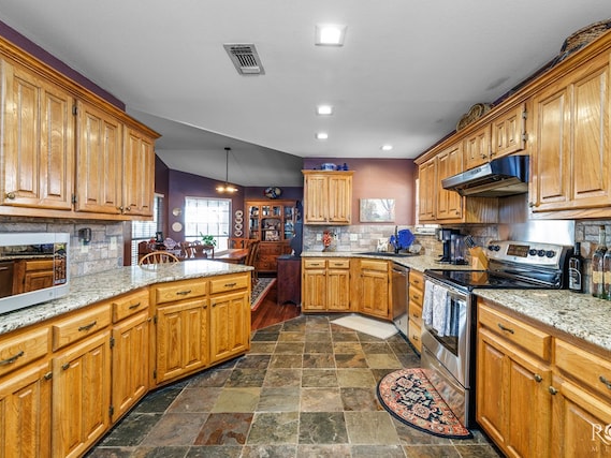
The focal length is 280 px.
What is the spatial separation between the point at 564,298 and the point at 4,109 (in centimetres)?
317

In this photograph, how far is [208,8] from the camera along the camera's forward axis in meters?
1.56

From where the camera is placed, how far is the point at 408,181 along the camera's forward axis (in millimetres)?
4615

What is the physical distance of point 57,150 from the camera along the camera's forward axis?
5.96 ft

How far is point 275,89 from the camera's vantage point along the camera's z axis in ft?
8.05

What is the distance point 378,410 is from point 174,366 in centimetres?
161

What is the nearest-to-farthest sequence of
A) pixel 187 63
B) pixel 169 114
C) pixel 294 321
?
pixel 187 63 → pixel 169 114 → pixel 294 321

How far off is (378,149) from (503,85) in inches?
78.8

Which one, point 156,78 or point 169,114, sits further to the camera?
point 169,114

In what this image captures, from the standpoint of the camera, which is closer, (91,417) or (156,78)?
(91,417)

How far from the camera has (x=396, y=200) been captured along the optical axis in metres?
4.60

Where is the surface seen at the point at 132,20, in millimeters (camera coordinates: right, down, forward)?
(-1010, -1225, 1690)

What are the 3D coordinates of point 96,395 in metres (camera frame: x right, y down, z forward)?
(-1.19, 0.95, 1.65)

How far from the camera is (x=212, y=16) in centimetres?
163

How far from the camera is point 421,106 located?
8.93 ft

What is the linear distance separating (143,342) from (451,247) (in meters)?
3.20

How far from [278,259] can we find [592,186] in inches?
150

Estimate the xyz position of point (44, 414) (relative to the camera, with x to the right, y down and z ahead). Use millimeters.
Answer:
(-1203, 860, 1352)

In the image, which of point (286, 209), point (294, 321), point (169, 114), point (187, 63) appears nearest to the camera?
point (187, 63)

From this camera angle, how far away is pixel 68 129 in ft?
6.19

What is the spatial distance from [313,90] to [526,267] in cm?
225

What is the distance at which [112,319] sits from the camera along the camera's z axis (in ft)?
5.82

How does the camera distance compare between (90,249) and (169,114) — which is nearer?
(90,249)
